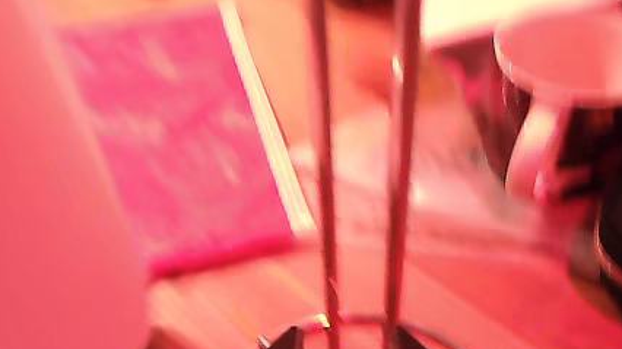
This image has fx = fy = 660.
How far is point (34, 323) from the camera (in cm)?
21.7
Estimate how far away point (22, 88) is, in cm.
19.1
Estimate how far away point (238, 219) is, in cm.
35.3
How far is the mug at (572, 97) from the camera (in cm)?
35.2
